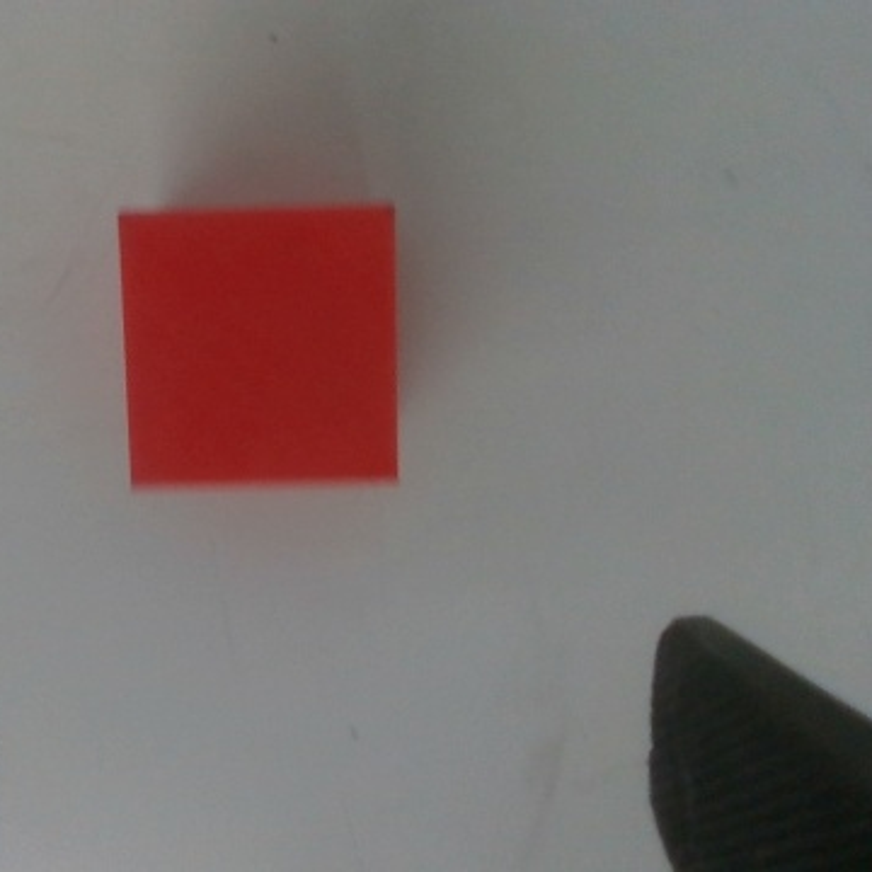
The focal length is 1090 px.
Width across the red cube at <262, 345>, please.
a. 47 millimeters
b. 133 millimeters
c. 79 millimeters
a
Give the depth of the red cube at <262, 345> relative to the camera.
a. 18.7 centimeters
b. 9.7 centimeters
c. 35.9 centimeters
a
